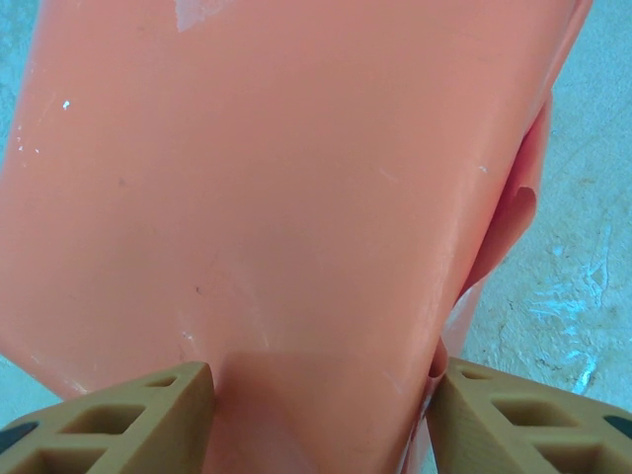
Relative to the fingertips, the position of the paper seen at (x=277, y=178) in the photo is higher.
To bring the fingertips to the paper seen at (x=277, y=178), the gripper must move 0.4 inches to the left, 1.7 inches up and 0.7 inches forward.
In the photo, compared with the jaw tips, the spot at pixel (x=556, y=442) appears lower.
